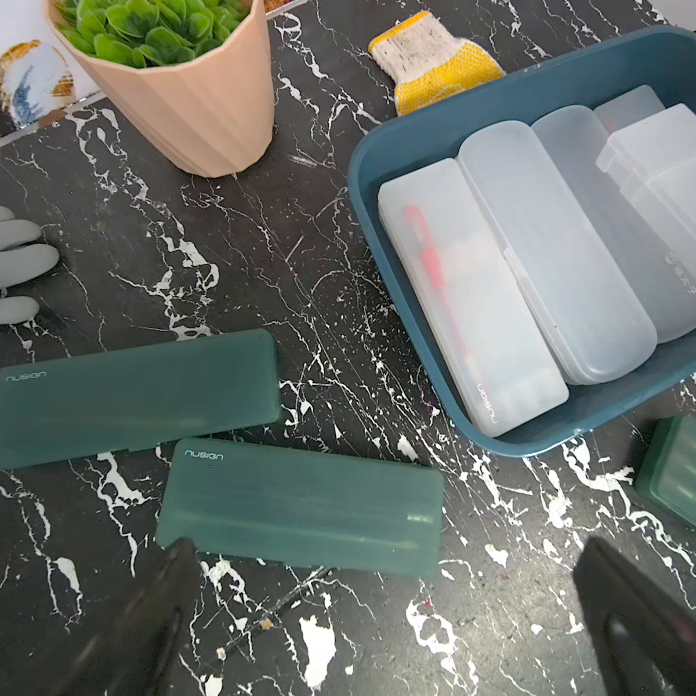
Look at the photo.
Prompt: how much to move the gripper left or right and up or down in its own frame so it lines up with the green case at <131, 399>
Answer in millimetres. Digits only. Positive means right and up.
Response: -188, -75

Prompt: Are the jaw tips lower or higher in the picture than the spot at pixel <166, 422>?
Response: Lower

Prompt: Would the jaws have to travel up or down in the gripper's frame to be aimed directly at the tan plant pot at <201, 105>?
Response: up

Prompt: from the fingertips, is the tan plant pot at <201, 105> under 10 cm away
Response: Nope

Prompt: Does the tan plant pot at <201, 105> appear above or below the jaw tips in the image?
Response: Above

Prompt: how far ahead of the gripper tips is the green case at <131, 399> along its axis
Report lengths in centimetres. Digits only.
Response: 17.0

